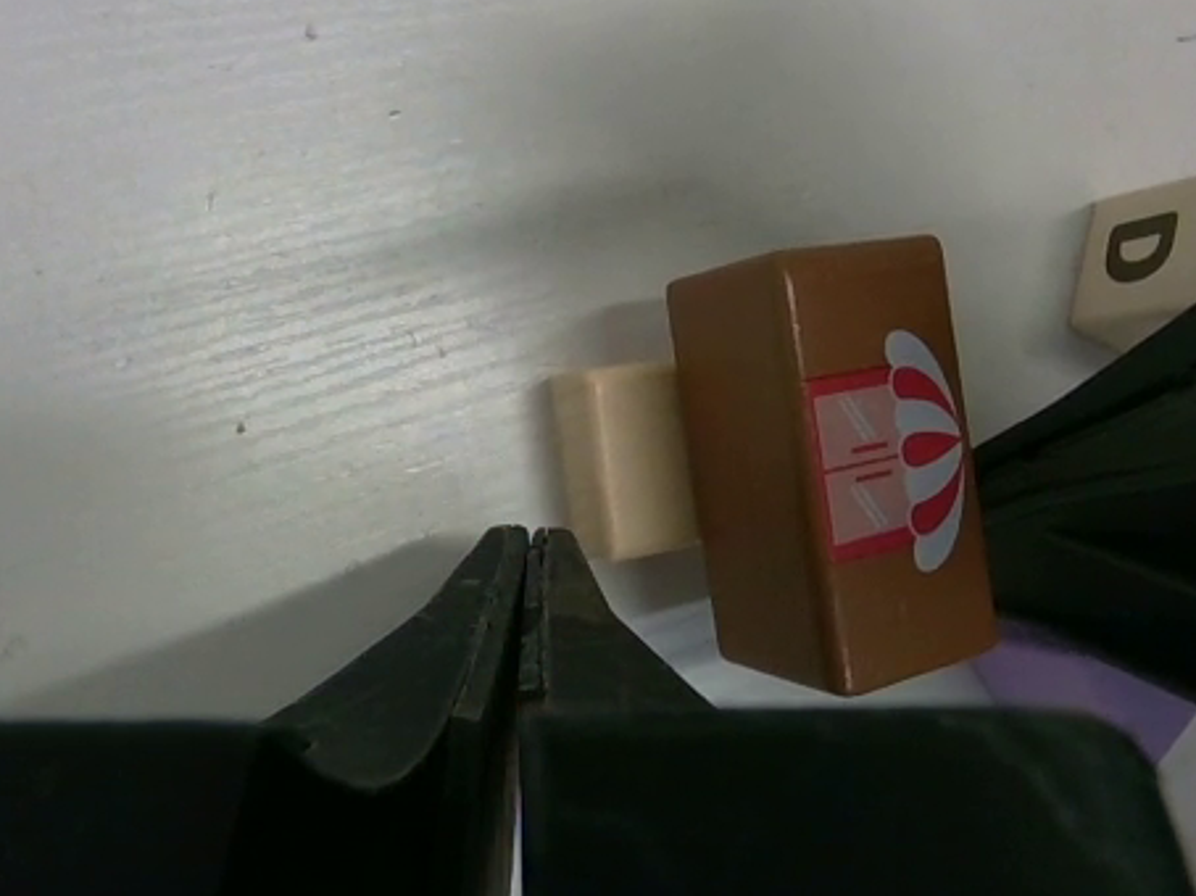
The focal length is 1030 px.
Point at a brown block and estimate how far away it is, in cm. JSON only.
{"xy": [825, 422], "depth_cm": 13.2}
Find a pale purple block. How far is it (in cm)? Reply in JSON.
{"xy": [1028, 670], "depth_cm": 19.7}
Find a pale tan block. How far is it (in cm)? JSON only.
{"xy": [1165, 243], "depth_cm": 20.0}
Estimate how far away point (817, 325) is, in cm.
13.1
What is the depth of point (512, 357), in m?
0.159
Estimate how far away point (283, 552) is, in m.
0.145
